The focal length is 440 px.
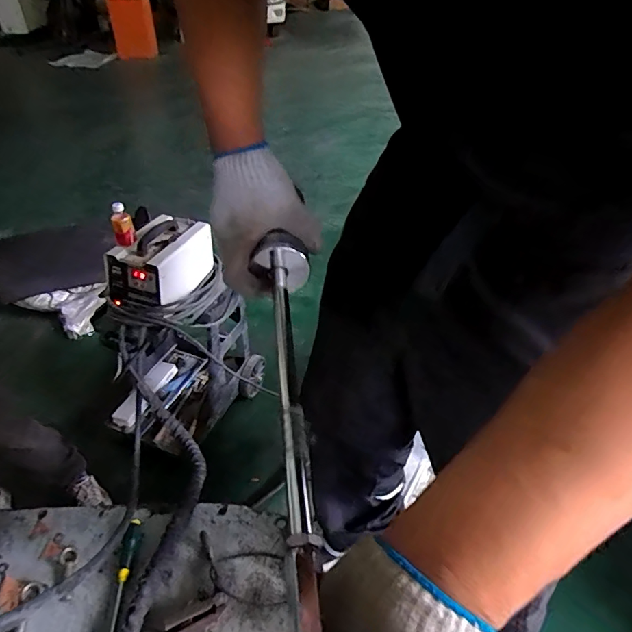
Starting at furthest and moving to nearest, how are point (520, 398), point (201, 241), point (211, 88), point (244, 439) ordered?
point (244, 439) > point (201, 241) > point (211, 88) > point (520, 398)

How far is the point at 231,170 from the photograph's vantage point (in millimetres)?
419

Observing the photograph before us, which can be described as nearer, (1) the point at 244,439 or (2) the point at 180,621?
(2) the point at 180,621

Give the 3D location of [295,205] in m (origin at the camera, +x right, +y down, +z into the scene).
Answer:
(-0.022, -0.113, 0.446)

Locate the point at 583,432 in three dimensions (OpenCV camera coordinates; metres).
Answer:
(0.138, 0.060, 0.237)

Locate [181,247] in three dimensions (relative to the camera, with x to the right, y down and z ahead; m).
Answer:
(-0.434, -0.222, 1.381)

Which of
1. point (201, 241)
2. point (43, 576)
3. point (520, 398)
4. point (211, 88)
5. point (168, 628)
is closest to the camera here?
point (520, 398)

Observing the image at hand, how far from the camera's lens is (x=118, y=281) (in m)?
1.36

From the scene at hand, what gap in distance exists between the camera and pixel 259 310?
2326 millimetres

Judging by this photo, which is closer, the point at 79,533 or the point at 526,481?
the point at 526,481

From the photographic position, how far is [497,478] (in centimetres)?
23.9

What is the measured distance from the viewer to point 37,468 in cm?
144.7

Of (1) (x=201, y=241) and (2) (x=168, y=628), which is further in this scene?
(1) (x=201, y=241)

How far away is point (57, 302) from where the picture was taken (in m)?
2.29

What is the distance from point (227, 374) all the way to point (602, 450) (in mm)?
1579

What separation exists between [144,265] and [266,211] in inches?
39.51

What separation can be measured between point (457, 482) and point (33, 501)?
1.63 meters

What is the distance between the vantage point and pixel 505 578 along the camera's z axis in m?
0.22

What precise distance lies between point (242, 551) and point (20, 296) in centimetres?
209.9

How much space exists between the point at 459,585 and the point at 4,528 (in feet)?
3.88

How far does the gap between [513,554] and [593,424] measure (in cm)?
7.9

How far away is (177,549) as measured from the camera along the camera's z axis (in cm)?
95.3

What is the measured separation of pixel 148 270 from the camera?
1.29 metres
